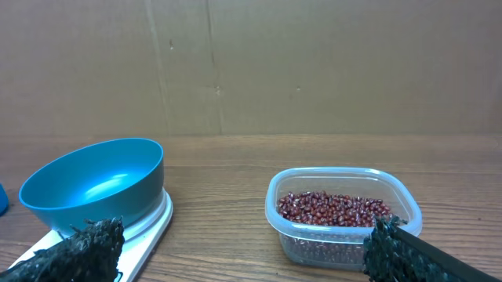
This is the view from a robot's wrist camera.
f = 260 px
Q: How distant is the bright blue bowl seen at column 100, row 184 from the gripper fingertips?
A: ~382 millimetres.
Q: Do we move right or left to line up with the white scale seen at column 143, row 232?
A: Left.
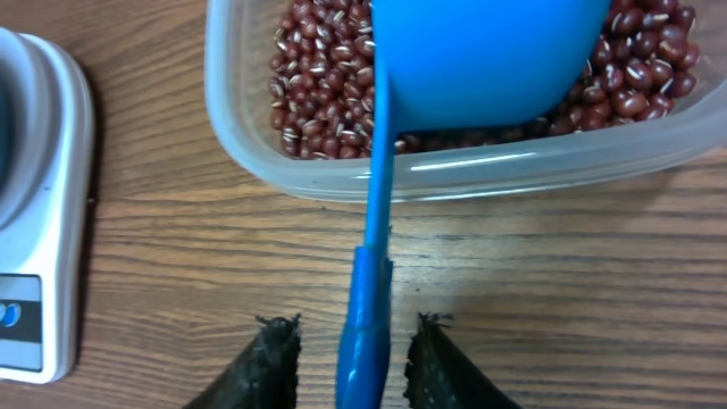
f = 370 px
Q: How distant is the scale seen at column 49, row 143 from the gripper fingertips?
A: ~229 millimetres.
Q: Do we move right or left to line up with the blue scoop seen at column 481, row 58?
A: Right.
